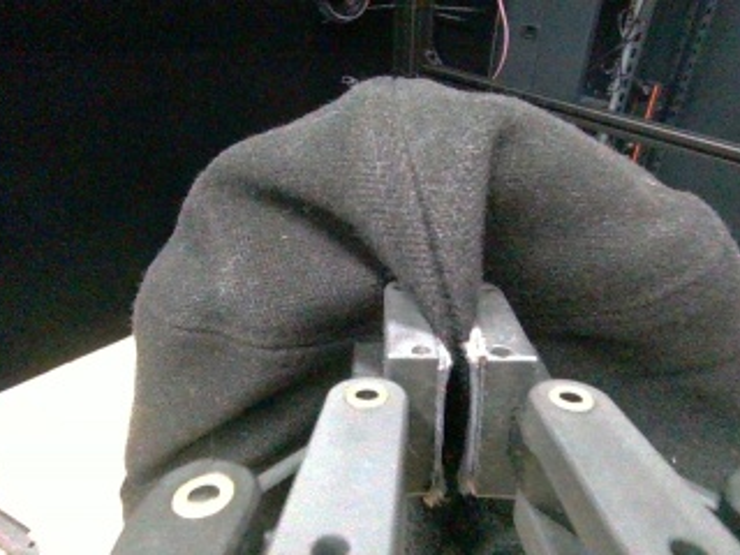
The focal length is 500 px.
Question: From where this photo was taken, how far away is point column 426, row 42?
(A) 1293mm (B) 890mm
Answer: (A) 1293mm

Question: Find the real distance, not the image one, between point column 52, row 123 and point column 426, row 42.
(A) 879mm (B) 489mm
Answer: (A) 879mm

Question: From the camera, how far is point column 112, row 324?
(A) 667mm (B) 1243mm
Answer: (B) 1243mm

